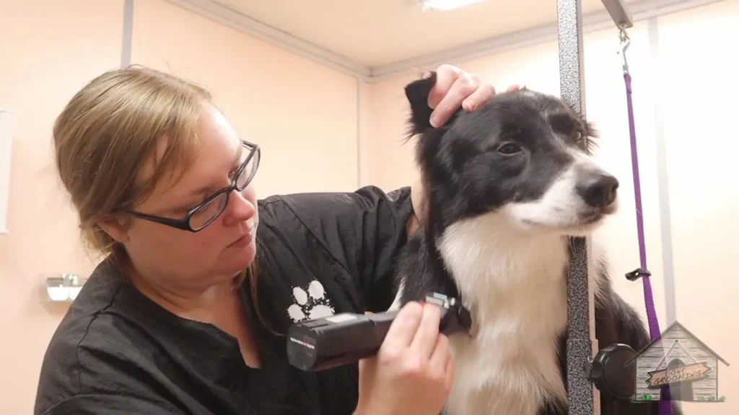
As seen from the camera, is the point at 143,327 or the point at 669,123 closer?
the point at 143,327

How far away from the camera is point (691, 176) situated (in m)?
2.20

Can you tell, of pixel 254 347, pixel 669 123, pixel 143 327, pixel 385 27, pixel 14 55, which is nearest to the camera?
pixel 143 327

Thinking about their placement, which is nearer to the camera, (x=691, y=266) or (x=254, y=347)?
(x=254, y=347)

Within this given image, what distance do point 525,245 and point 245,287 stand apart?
538 millimetres

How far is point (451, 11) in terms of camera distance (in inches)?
101

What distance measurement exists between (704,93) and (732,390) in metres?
1.15

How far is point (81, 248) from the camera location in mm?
1118

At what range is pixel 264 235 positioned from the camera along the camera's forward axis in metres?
1.13

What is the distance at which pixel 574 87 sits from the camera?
707mm

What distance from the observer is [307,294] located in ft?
3.57

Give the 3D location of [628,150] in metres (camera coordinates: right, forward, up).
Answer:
(0.95, 2.00, 0.21)

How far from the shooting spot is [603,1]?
0.79 meters

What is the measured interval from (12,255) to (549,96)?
1.81 metres

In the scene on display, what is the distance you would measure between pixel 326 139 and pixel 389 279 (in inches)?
78.6

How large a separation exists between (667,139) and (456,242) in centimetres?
158

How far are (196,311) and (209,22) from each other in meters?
1.92

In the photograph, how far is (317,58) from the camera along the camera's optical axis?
3061 mm

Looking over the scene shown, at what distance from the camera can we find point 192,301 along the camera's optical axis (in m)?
0.98

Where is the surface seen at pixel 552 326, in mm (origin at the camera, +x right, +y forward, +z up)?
(307, 918, -199)

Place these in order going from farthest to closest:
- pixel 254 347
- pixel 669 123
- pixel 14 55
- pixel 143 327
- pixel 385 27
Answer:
pixel 385 27
pixel 669 123
pixel 14 55
pixel 254 347
pixel 143 327

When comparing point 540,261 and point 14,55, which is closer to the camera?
point 540,261

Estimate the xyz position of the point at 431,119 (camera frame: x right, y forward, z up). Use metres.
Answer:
(0.12, 1.09, 0.18)
